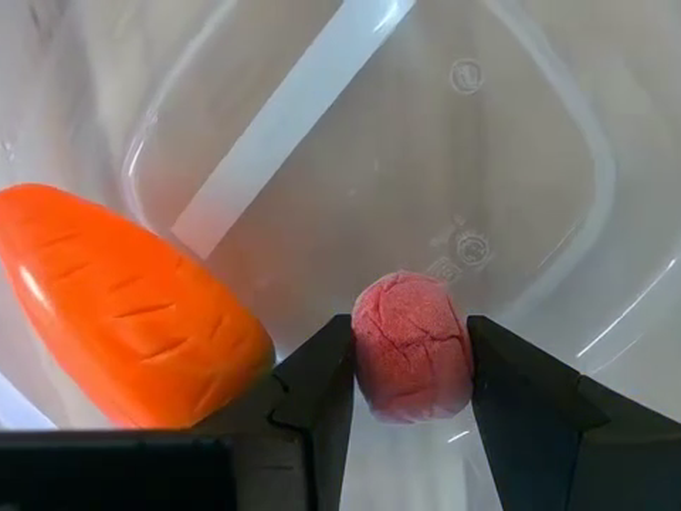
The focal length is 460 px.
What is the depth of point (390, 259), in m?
0.12
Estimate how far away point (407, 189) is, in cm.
11.9
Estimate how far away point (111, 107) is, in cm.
12.1
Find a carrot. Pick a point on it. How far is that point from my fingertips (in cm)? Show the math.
Where the fingertips would meet: pixel (419, 340), depth ~ 11.0 cm
Carrot: pixel (151, 334), depth ~ 8.2 cm
Forward = object depth - fingertip depth = 8.2 - 11.0 = -2.8 cm
Right of the fingertips ~ -5.1 cm
Down from the fingertips ~ -0.6 cm
Straight-line distance = sqrt(forward**2 + right**2 + down**2) = sqrt((-2.8)**2 + (-5.1)**2 + (-0.6)**2) = 5.8 cm
